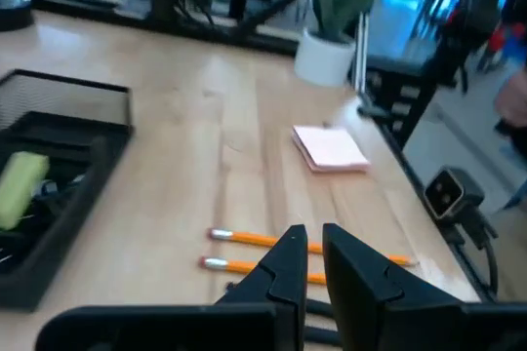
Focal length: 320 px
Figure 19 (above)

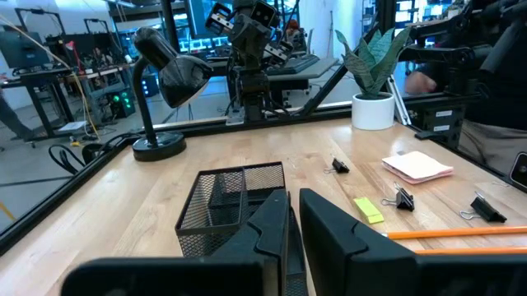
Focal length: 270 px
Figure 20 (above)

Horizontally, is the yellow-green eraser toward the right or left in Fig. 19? left
